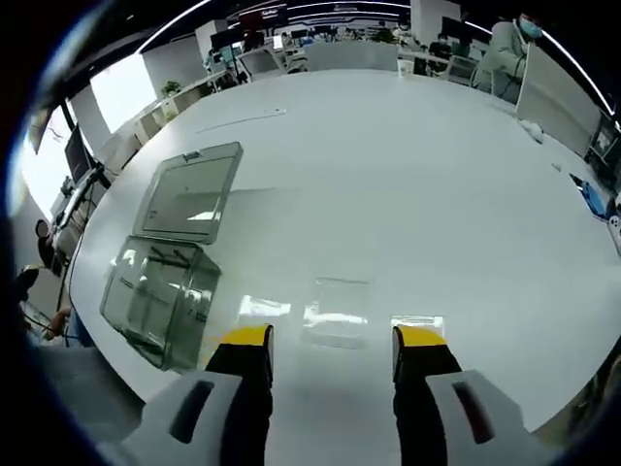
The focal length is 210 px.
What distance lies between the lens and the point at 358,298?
0.165m

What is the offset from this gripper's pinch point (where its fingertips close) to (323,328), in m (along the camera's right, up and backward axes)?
(-0.013, -0.019, -0.026)

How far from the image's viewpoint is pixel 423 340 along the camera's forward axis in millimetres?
86

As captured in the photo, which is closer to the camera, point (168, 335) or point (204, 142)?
point (168, 335)

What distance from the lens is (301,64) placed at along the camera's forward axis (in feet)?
5.272

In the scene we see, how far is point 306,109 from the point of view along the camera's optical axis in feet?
1.354

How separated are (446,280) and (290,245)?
15.6 cm

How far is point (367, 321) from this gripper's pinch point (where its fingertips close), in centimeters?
3.6

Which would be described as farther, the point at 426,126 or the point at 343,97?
the point at 343,97

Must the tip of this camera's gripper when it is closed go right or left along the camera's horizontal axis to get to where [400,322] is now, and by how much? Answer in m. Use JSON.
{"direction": "right", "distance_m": 0.049}

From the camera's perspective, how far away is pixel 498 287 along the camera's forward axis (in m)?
0.148

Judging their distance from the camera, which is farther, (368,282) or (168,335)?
(368,282)

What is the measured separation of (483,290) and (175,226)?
333 millimetres

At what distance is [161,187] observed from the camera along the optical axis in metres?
0.213

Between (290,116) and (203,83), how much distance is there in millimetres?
4162

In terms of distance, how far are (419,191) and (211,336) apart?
0.908 ft

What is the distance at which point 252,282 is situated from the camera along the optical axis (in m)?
0.182

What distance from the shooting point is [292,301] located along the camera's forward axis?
16.9cm

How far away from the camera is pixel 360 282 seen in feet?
0.568

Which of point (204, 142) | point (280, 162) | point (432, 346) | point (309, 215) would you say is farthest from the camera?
point (204, 142)

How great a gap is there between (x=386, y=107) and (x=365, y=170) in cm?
26.7

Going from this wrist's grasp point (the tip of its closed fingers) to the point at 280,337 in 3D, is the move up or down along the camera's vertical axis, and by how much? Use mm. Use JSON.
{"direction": "down", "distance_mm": 28}

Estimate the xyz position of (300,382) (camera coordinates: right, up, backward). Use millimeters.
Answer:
(-20, -114, -129)

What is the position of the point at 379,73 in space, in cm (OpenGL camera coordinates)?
(23.9, 72.4, -66.7)

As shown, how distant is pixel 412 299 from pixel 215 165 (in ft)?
0.800

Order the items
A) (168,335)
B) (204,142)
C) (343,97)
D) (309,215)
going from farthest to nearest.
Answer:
(343,97) → (204,142) → (309,215) → (168,335)

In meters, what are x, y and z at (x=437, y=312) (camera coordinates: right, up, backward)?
(0.095, -0.065, -0.148)
